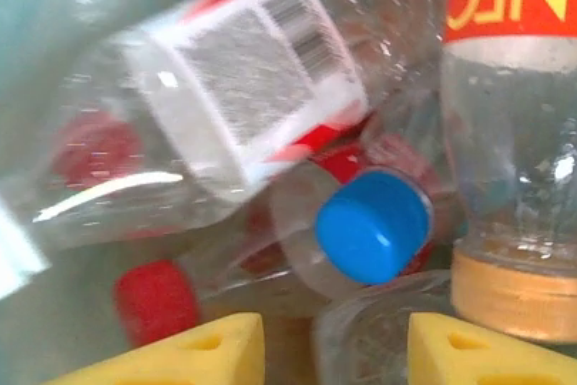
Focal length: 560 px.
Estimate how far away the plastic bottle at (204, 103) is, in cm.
15.6
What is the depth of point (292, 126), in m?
0.16
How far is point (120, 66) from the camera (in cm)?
15.2
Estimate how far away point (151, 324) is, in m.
0.18
